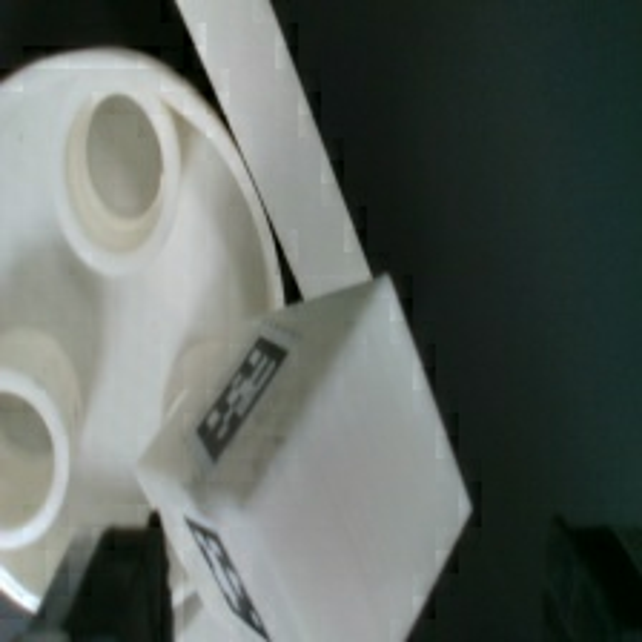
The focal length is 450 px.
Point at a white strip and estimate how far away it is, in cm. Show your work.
Location: (265, 130)
Edge pixels: (243, 152), (314, 122)
Apparent span = √((314 - 243)² + (152 - 122)²) = 77 px
Real span ≈ 2.1 cm
Depth = focal length · real span / apparent span = 450 · 2.1 / 77 = 12.3 cm
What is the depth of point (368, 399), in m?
0.079
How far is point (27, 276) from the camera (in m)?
0.140
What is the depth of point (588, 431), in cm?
22.2
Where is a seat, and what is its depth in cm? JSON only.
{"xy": [73, 273], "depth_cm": 14.4}
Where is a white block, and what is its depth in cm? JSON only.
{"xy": [331, 460], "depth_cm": 7.7}
